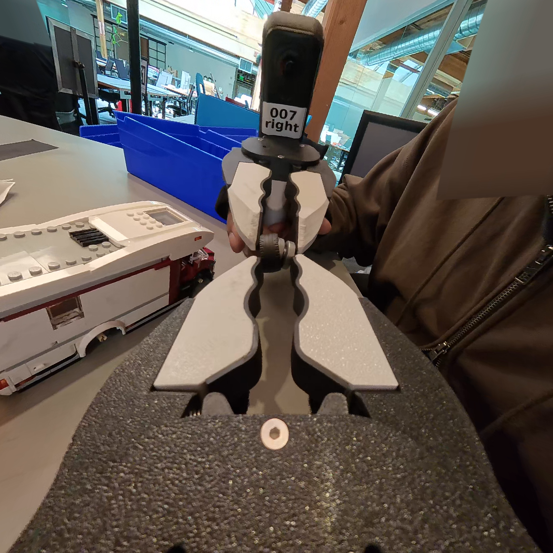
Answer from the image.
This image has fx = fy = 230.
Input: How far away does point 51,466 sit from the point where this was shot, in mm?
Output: about 122 millimeters
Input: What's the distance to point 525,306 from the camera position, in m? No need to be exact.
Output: about 0.19 meters
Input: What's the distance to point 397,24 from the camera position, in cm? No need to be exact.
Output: about 295 centimeters
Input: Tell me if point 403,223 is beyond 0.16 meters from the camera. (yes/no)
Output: yes
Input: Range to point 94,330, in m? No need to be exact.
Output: about 0.16 meters
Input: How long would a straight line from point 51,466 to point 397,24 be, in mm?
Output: about 4658 millimeters
